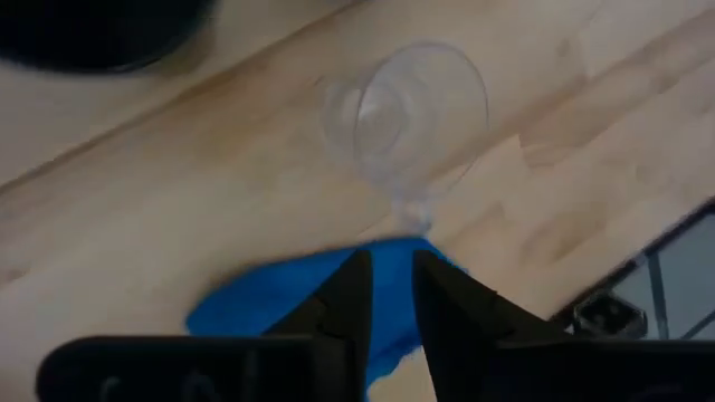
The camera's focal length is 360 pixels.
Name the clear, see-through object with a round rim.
A clear cup or glass
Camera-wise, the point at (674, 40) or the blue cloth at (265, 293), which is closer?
blue cloth at (265, 293)
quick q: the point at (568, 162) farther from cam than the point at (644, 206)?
no
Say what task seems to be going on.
Picking up a blue cloth
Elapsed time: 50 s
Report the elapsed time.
50 s
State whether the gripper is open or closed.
The gripper is open, with a gap between its fingers.
